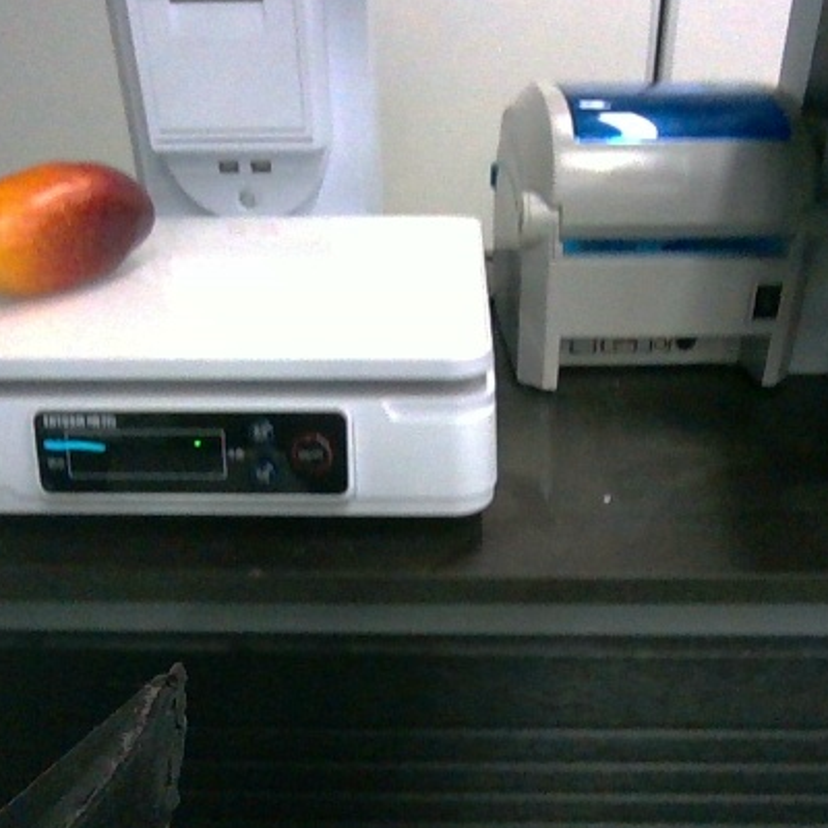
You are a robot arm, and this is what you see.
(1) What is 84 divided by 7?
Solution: 84 divided by 7 is 12.
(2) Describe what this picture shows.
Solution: A mango rests on a digital scale on a dark counter, with a small label-printer-like machine to the right.
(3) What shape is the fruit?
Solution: A smooth, rounded oval
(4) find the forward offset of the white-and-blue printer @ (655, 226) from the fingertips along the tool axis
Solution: 16.5 inches
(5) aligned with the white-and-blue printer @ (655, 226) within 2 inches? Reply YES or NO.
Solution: NO
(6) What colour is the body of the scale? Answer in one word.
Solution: White
